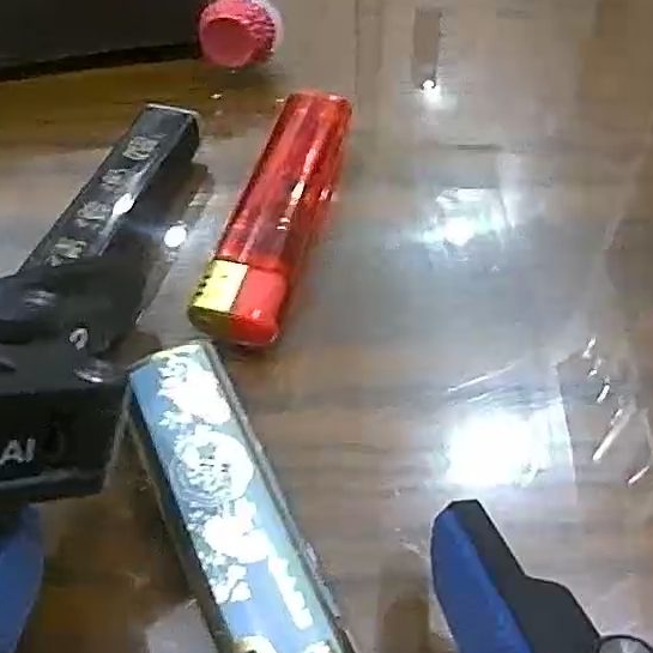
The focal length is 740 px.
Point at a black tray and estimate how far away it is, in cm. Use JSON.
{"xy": [56, 10], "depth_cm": 22.2}
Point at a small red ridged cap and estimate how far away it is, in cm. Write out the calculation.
Pixel: (236, 25)
Opposite edges: (198, 38), (281, 23)
Size in the image = √((281 − 198)² + (38 − 23)²) = 84 px
True size ≈ 2.6 cm
Depth = focal length × true size ÷ size in the image = 740 × 2.6 ÷ 84 = 22.9 cm
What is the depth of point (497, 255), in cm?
17.8
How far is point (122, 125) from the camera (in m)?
0.222
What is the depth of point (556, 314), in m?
0.166
